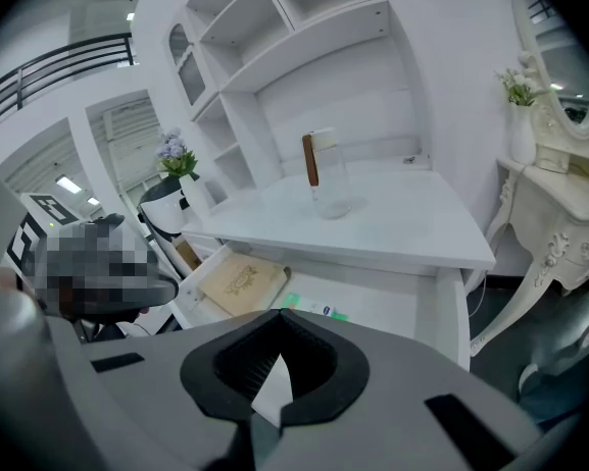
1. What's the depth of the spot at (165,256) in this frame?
Maybe 111.1 cm.
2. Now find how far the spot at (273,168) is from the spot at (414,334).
Just about 85.0 cm.
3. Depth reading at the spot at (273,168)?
About 78.6 cm from the camera.
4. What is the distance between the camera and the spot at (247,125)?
About 62.0 cm.
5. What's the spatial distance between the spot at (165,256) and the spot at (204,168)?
Around 86.9 cm, point to point.
